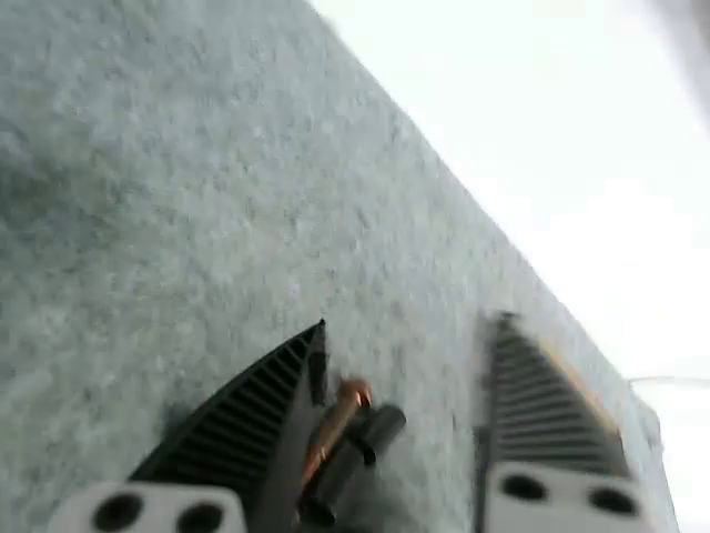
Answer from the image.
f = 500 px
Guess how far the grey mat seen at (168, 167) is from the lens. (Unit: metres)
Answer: 0.242
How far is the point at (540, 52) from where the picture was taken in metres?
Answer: 0.431
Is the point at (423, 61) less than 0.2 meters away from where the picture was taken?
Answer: no
